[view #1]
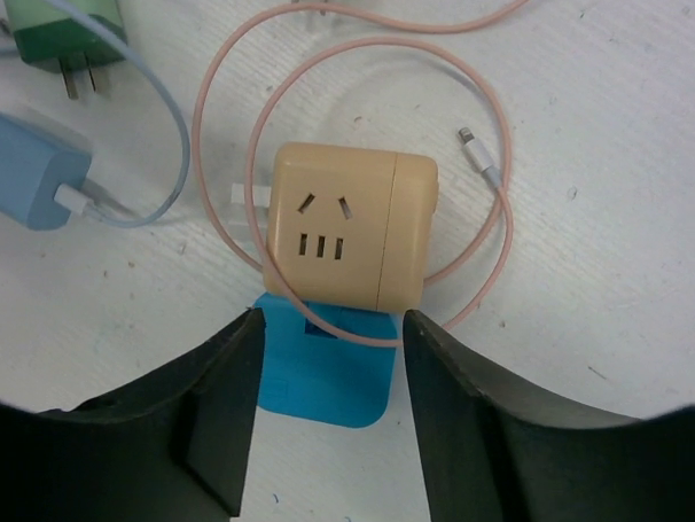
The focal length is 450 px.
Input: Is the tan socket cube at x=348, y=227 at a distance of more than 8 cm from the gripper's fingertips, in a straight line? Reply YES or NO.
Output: NO
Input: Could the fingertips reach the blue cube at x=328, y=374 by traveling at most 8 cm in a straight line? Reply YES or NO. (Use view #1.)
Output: YES
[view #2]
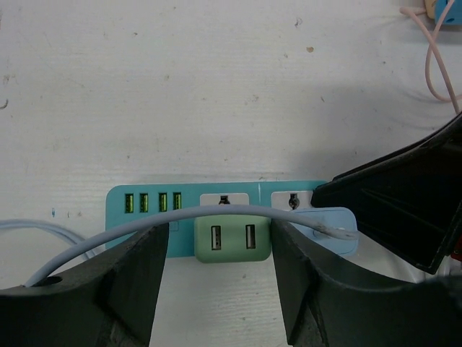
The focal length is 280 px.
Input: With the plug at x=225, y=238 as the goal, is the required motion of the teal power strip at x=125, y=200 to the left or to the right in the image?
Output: right
